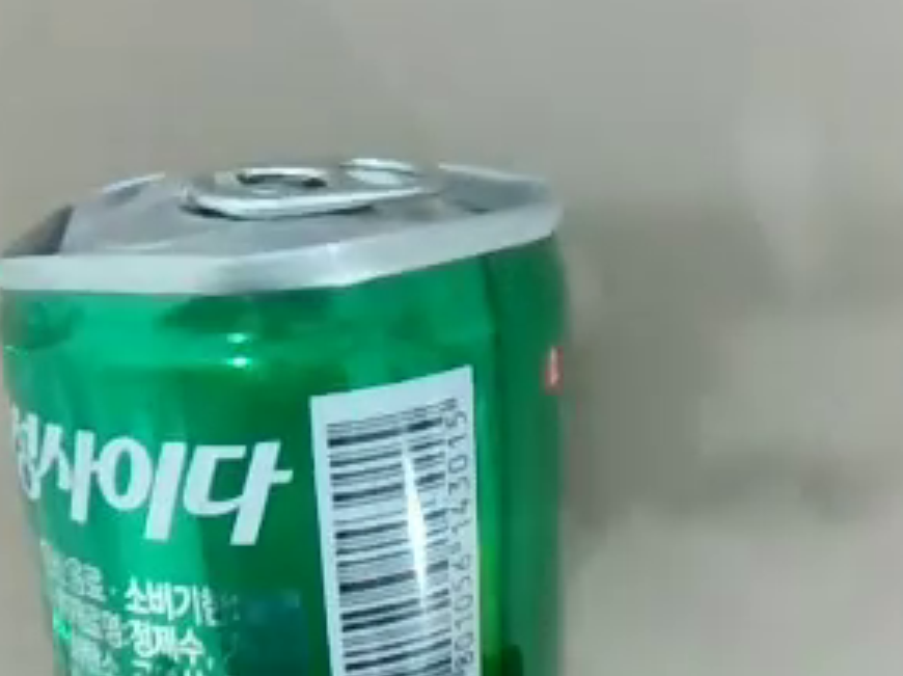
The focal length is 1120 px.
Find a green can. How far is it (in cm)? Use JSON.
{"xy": [284, 369], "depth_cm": 8.4}
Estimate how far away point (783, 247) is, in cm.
14.3
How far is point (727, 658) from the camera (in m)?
0.161
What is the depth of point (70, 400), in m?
0.088
